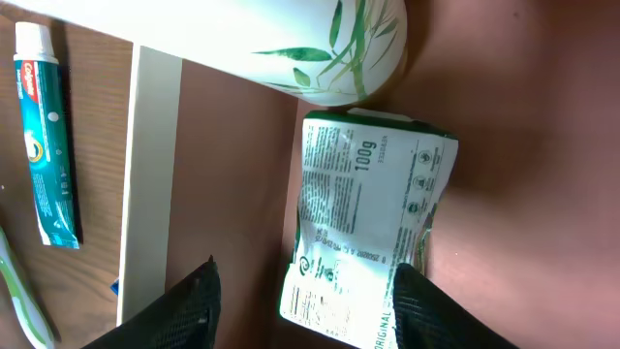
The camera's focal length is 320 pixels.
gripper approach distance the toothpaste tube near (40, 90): 12 cm
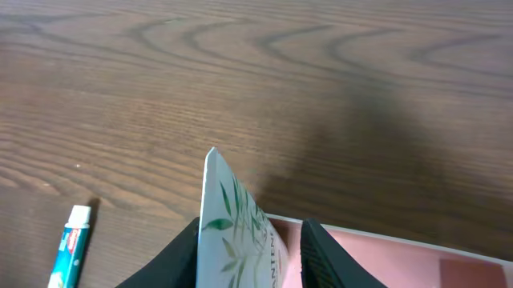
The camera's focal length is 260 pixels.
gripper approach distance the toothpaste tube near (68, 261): 11 cm
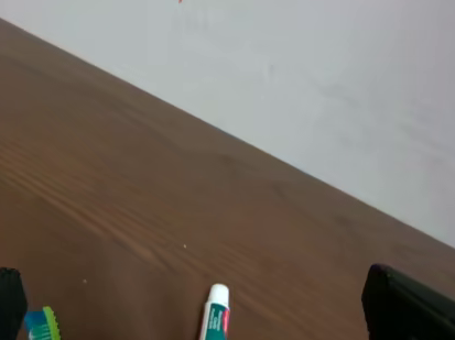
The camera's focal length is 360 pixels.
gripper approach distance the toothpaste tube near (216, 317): 12 cm
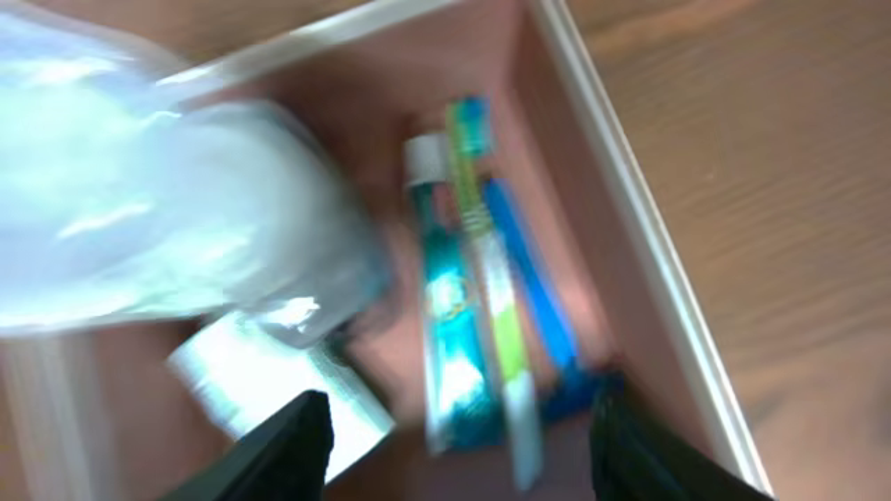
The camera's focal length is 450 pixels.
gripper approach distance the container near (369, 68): 12 cm
